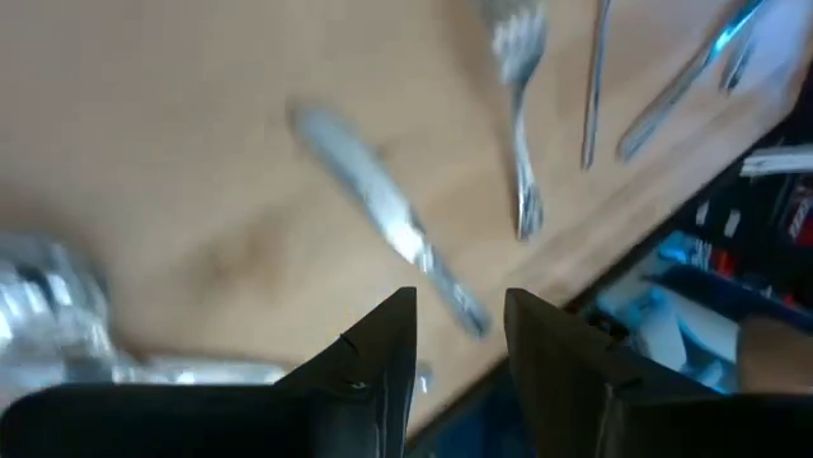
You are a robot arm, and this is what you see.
[request] If this photo were flipped vertically, would the fork located at (x=521, y=127) appear on the right or left side of the gripper? Format: JSON
[reply] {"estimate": "right"}
[request] If I crop the image to keep only what lies right of the gripper, will the fork located at (x=521, y=127) still be in the crop? Format: JSON
[reply] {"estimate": "yes"}
[request] If each object's y is its pixel distance from the top edge of the image, which is nearer zero, the fork located at (x=521, y=127) or the knife located at (x=381, y=216)? Format: JSON
[reply] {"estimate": "the fork"}
[request] In a y-up frame laid over the photo, is the y component of the offset vector from the fork located at (x=521, y=127) toward the knife located at (x=381, y=216) positive or negative? Format: JSON
[reply] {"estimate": "negative"}
